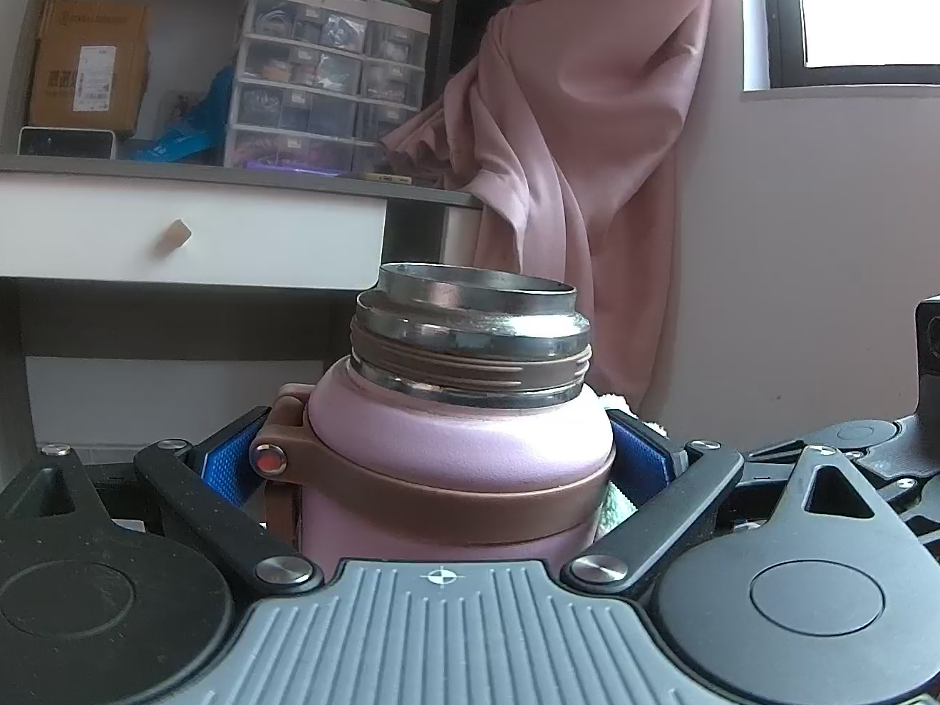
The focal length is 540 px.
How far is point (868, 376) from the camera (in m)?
0.607
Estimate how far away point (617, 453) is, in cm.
11.3
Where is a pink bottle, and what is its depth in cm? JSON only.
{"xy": [460, 435], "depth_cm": 9.6}
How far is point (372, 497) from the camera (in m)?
0.093
